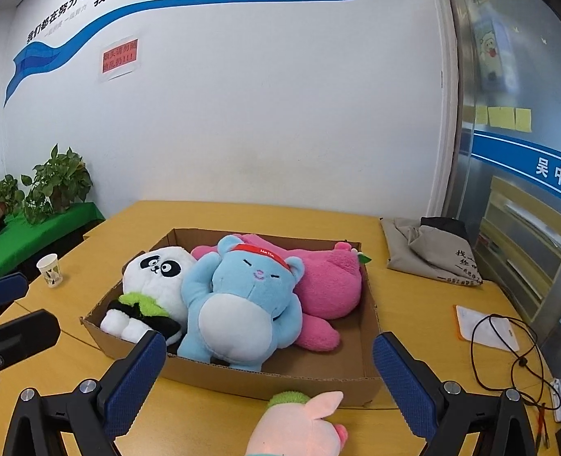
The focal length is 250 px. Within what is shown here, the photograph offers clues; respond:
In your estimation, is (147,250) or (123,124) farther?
(123,124)

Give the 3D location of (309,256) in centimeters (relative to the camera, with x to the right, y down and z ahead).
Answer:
(4.8, 4.8, 41.6)

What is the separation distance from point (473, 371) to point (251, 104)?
99.8 centimetres

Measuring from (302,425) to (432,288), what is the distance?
1.615 feet

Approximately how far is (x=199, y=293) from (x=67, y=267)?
55.1 centimetres

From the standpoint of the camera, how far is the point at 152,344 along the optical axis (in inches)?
3.45

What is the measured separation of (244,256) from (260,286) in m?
0.05

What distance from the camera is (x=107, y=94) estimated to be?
86.2 centimetres

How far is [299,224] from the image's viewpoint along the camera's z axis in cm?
83.4

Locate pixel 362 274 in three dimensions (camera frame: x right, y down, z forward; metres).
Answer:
(0.146, 0.080, 0.425)

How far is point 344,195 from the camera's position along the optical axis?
3.087ft

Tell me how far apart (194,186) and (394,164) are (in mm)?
802

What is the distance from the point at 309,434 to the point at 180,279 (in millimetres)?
261

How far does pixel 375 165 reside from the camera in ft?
2.88

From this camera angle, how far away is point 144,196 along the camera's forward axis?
1.06 meters

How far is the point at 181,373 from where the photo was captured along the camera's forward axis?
0.27 metres

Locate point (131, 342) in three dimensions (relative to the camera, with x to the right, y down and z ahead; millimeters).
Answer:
(-189, 140, 253)

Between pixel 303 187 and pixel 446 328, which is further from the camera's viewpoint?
pixel 303 187

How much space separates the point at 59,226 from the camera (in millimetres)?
873

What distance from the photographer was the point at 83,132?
947 mm

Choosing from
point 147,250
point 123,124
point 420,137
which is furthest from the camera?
point 123,124

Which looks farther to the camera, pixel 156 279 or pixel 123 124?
pixel 123 124

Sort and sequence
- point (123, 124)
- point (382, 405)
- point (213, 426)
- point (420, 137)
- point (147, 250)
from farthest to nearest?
1. point (123, 124)
2. point (420, 137)
3. point (147, 250)
4. point (382, 405)
5. point (213, 426)
